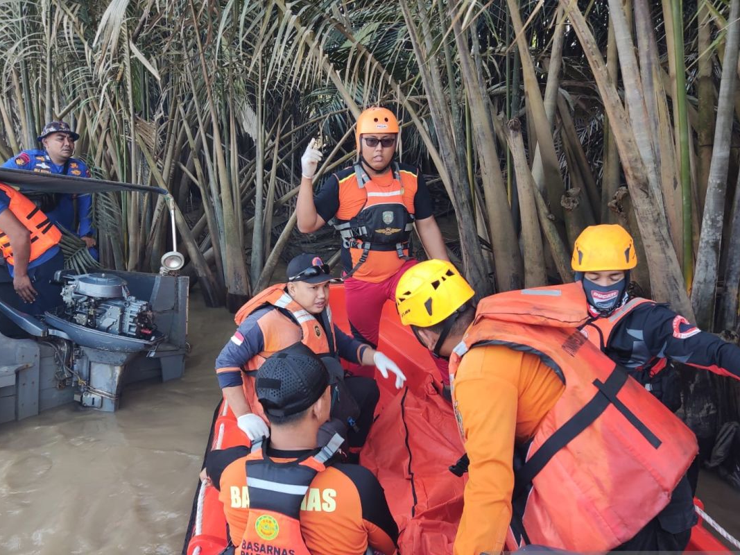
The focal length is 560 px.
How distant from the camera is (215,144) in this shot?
6017 millimetres

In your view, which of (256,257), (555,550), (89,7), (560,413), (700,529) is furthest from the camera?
(256,257)

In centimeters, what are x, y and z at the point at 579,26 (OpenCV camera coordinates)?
(92, -110, 247)

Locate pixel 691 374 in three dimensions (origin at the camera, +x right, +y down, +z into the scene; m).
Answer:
(1.60, 0.48, 2.83)

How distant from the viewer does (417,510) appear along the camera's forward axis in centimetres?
200

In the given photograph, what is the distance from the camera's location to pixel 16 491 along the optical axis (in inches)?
119

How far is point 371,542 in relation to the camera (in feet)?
5.78

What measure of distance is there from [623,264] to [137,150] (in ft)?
18.2

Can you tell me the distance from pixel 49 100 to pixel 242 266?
2688 millimetres

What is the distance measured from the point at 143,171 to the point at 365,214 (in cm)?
409

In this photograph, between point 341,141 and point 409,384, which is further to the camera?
point 341,141

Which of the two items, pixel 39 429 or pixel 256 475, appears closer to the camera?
pixel 256 475

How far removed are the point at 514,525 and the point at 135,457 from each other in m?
2.63

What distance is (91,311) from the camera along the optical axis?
3.95 m

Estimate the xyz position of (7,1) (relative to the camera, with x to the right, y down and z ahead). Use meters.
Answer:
(-3.59, -2.74, 5.45)

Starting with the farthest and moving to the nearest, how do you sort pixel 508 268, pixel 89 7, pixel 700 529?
1. pixel 89 7
2. pixel 508 268
3. pixel 700 529

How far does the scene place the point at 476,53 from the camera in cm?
379

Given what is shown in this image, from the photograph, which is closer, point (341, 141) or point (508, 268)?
point (508, 268)

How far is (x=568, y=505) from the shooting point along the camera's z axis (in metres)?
1.43

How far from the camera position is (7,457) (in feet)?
11.0

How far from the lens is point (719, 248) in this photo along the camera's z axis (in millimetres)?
2715

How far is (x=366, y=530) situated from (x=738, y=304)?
7.43 feet

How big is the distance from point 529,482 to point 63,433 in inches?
131
